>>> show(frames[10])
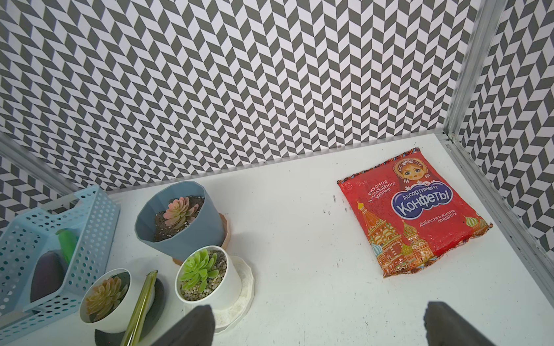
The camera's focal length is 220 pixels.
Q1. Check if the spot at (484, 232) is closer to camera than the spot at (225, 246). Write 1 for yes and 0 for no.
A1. 1

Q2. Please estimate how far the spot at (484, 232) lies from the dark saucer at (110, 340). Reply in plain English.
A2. The segment joining the spot at (484, 232) and the dark saucer at (110, 340) has a length of 71.4cm.

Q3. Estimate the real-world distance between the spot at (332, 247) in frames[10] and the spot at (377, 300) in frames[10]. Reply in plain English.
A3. Straight-line distance, the spot at (332, 247) in frames[10] to the spot at (377, 300) in frames[10]: 12.1cm.

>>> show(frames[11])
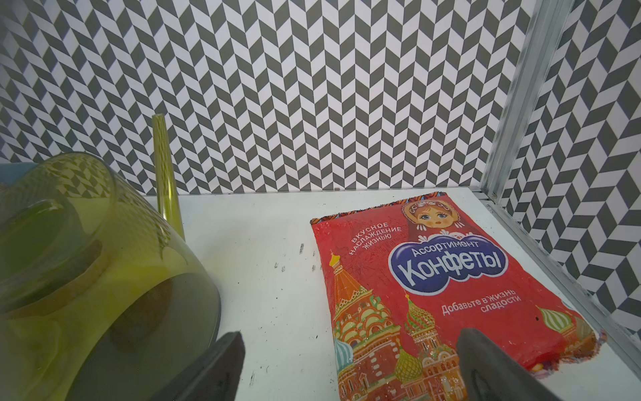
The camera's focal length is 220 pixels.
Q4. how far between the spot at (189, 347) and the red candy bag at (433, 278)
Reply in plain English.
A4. The direct distance between the spot at (189, 347) and the red candy bag at (433, 278) works out to 22.5cm.

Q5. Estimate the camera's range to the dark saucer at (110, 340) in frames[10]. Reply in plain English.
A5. The depth of the dark saucer at (110, 340) in frames[10] is 44.0cm.

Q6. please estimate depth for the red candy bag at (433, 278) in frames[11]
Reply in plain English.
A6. Measured from the camera, the red candy bag at (433, 278) in frames[11] is 21.1cm away.

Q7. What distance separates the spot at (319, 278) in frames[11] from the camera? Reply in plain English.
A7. The range from the camera to the spot at (319, 278) in frames[11] is 27.8cm.

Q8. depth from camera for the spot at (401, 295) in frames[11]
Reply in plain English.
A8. The z-distance from the camera to the spot at (401, 295) in frames[11] is 20.3cm.

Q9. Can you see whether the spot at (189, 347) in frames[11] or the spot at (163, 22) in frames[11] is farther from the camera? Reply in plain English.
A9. Of the spot at (189, 347) in frames[11] and the spot at (163, 22) in frames[11], the one farther from the camera is the spot at (163, 22) in frames[11].

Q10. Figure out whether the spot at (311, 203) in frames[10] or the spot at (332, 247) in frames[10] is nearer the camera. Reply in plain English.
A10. Between the spot at (332, 247) in frames[10] and the spot at (311, 203) in frames[10], the one that comes first in depth is the spot at (332, 247) in frames[10].

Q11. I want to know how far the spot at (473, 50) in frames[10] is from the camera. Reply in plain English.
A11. Measured from the camera, the spot at (473, 50) in frames[10] is 45.9cm away.

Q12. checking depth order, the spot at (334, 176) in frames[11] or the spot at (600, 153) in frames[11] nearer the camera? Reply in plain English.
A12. Between the spot at (334, 176) in frames[11] and the spot at (600, 153) in frames[11], the one closer to the camera is the spot at (600, 153) in frames[11].

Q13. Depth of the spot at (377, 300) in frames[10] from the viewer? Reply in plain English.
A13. The camera is separated from the spot at (377, 300) in frames[10] by 36.0cm.

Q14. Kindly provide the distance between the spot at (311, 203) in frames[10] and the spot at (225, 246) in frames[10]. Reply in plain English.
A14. The spot at (225, 246) in frames[10] lies at a distance from the spot at (311, 203) in frames[10] of about 21.9cm.

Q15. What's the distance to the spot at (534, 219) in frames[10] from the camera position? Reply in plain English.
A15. In camera coordinates, the spot at (534, 219) in frames[10] has a depth of 38.0cm.

